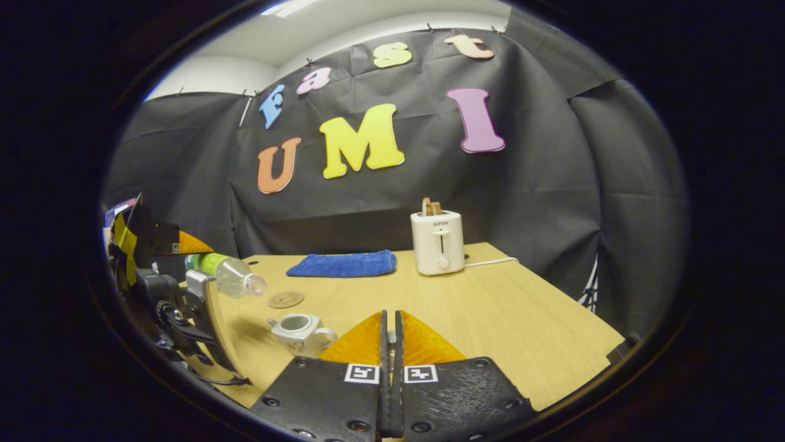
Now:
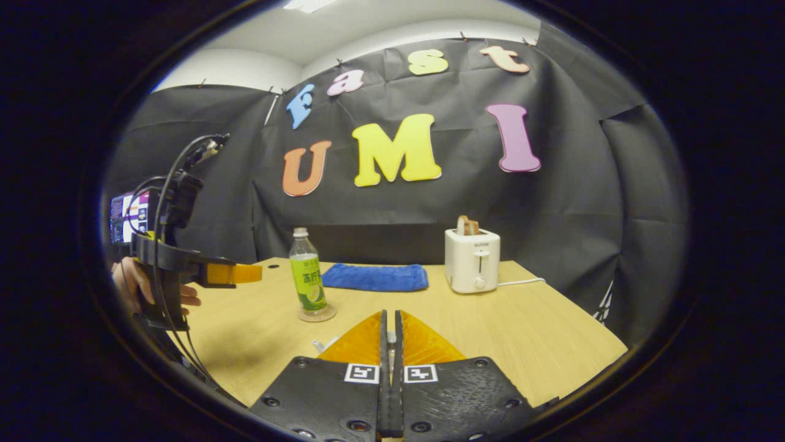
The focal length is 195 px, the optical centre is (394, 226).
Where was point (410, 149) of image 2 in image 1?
[374, 138]
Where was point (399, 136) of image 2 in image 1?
[363, 127]
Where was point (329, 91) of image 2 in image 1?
[298, 90]
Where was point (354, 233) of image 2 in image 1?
[326, 224]
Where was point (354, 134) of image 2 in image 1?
[321, 128]
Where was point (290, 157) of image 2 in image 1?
[263, 156]
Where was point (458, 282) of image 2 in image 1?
[422, 263]
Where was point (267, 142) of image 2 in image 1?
[241, 143]
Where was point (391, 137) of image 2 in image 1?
[355, 129]
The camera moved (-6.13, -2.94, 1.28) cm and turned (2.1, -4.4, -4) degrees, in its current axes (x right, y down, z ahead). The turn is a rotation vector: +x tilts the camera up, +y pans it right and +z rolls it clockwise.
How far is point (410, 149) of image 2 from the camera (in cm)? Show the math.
Same point in image 1: (374, 138)
Lens distortion: too large to triangulate
Depth ≈ 70.2 cm
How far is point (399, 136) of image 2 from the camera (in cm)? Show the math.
Same point in image 1: (363, 127)
Lens distortion: too large to triangulate
Depth ≈ 71.7 cm
